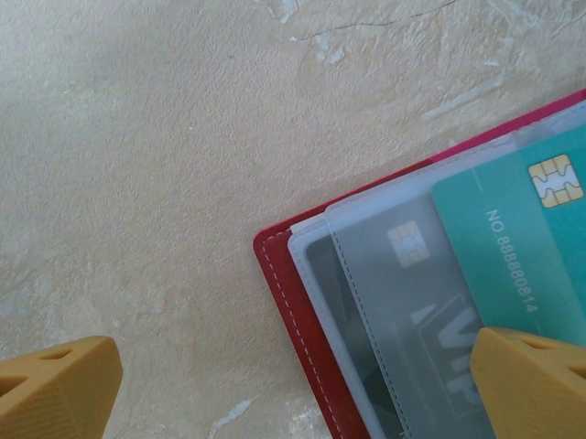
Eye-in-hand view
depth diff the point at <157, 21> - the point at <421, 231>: 2.5cm.
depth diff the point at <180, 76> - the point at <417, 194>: 2.3cm.
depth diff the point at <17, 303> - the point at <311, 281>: 2.8cm.
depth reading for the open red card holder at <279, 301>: 11.0cm.
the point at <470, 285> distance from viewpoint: 9.2cm.
